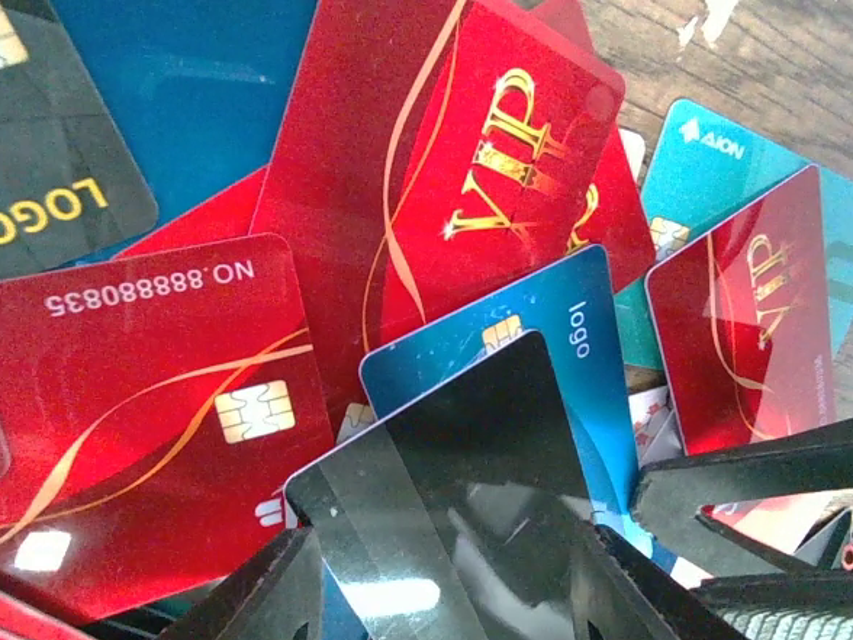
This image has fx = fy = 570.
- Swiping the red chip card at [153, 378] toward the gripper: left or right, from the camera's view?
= right
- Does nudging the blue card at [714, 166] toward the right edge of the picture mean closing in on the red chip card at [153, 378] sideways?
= no
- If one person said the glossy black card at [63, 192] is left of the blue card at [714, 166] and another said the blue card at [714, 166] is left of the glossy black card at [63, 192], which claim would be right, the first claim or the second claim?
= the first claim
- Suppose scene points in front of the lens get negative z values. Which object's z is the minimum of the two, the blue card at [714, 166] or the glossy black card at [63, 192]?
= the blue card
